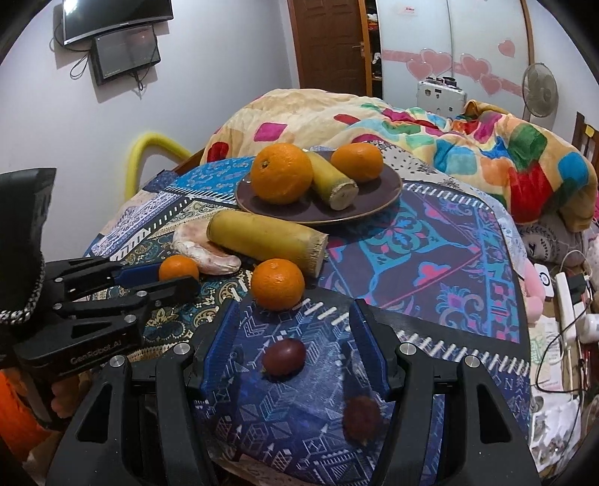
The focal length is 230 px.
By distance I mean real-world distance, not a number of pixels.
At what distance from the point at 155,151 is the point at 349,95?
1.104m

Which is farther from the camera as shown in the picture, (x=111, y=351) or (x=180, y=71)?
(x=180, y=71)

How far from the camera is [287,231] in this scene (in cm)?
16.9

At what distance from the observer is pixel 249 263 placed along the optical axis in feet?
0.650

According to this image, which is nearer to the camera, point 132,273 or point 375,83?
point 132,273

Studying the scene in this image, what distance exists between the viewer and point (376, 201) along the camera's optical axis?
22.8 cm

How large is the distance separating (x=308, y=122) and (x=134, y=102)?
1061 mm

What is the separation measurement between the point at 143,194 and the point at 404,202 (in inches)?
26.32

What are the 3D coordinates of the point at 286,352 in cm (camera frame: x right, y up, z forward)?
(-0.3, -5.7, 11.8)

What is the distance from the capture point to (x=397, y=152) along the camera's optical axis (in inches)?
16.05

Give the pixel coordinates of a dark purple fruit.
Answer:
(283, 356)

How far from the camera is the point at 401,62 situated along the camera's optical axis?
126.8cm

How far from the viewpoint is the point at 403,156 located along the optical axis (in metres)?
0.409

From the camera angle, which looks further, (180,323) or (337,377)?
(180,323)

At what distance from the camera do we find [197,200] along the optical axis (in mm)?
309

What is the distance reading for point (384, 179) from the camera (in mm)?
259

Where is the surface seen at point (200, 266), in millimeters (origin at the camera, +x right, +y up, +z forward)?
(-76, -15, 180)

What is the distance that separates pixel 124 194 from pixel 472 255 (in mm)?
1407
